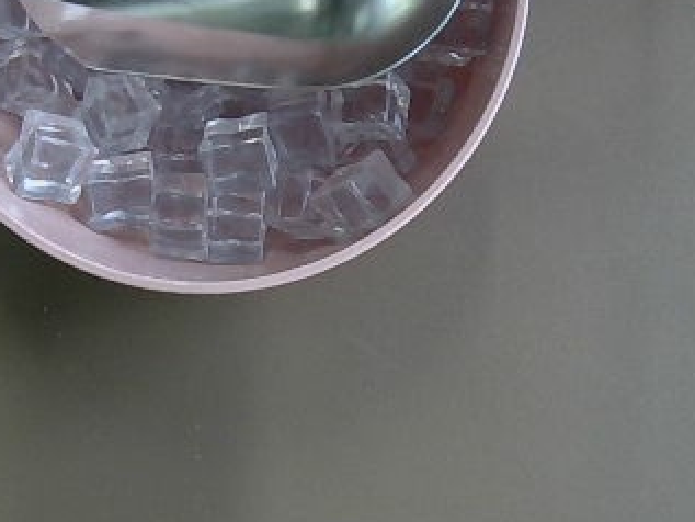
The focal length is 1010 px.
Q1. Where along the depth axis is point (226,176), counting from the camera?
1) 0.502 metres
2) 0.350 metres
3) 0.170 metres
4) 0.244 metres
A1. 2

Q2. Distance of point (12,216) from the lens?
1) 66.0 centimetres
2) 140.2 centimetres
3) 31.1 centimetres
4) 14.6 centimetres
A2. 3

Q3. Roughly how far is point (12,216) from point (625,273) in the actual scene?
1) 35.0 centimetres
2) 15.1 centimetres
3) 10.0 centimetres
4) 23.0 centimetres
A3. 4

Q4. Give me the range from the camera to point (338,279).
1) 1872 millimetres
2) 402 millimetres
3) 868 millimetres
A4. 2

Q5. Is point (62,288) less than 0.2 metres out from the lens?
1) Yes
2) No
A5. 2

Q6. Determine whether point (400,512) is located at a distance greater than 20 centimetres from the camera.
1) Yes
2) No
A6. 1

